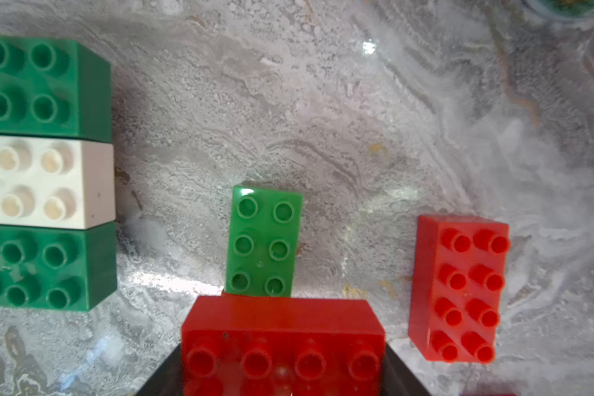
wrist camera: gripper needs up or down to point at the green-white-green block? Up.
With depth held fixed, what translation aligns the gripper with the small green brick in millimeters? Left 8 millimetres / up 22 millimetres.
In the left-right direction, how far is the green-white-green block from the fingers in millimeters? Left 98 millimetres.
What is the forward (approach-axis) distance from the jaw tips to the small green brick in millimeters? 37 millimetres.
